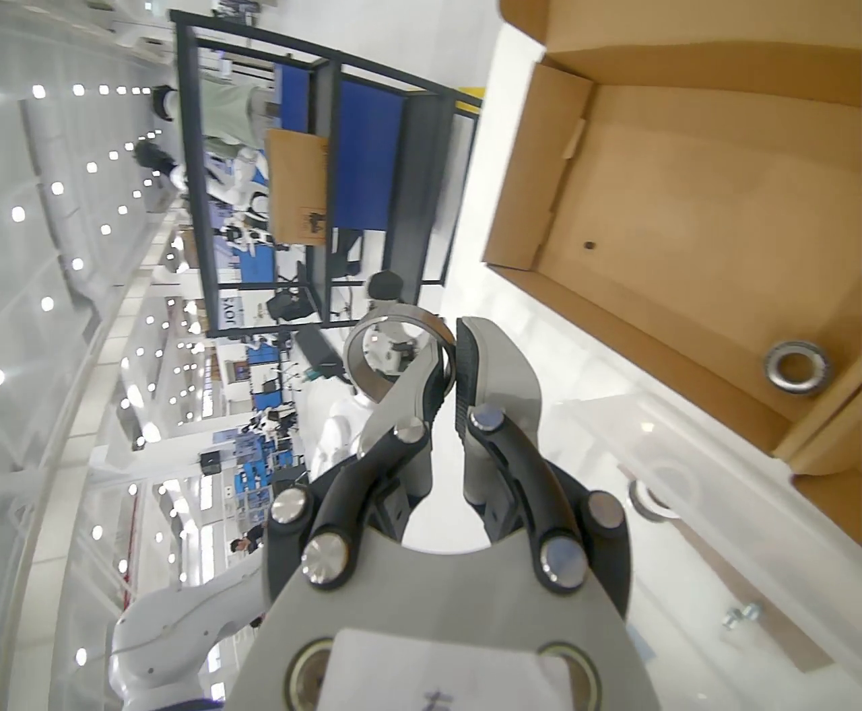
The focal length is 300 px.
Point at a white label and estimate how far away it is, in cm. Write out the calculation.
Position in the image: (372, 672)
Edges: (326, 670), (567, 670)
Span in the image = 567 - 326 = 241 px
Physical span ≈ 3.5 cm
Distance = focal length * physical span / span in the image = 300 * 3.5 / 241 = 4.4 cm
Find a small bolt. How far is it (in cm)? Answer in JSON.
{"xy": [486, 418], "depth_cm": 8.3}
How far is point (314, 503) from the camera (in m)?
0.070
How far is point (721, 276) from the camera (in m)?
0.247
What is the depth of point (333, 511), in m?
0.064
